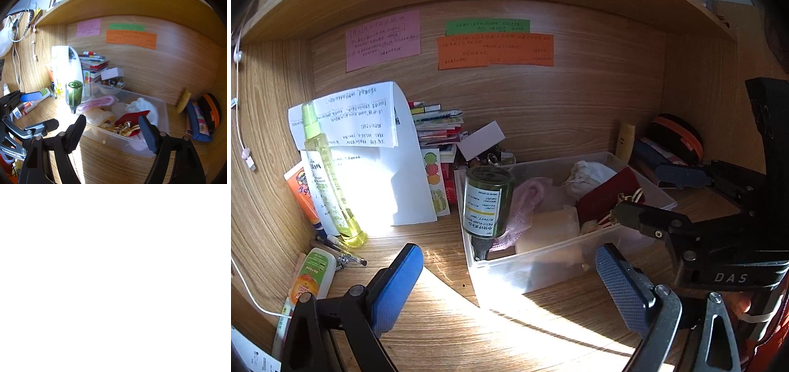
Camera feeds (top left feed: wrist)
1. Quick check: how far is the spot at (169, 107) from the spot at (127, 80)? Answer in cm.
22.2
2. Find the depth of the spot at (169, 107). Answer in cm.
32.1
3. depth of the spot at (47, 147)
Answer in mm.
52
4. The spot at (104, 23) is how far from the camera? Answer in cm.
29.2
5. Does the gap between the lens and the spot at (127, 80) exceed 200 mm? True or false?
true
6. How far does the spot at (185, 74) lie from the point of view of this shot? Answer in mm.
258
